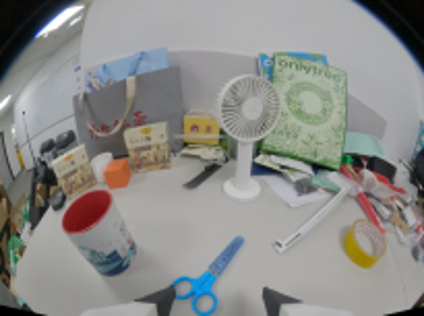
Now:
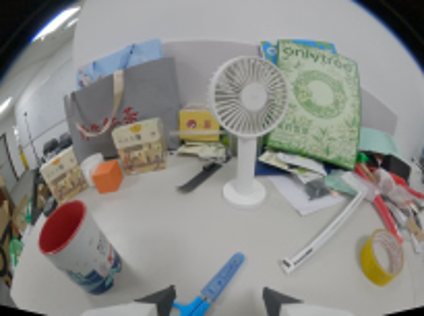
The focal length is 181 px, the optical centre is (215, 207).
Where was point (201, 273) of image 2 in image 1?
[208, 252]
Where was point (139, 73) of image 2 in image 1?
[150, 80]
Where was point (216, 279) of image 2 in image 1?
[220, 257]
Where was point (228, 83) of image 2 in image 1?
[232, 97]
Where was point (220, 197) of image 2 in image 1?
[220, 192]
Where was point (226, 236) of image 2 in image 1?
[228, 223]
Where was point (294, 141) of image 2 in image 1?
[285, 145]
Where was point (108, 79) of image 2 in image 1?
[121, 84]
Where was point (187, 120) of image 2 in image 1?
[190, 125]
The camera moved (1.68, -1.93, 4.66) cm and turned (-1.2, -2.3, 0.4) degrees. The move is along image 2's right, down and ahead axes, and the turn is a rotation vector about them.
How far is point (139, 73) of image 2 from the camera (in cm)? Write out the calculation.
In image 1: (150, 80)
Lens distortion: too large to triangulate
Depth by eye: about 26.3 cm
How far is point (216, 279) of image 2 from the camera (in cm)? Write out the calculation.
In image 1: (220, 257)
Lens distortion: too large to triangulate
Depth by eye: about 18.7 cm
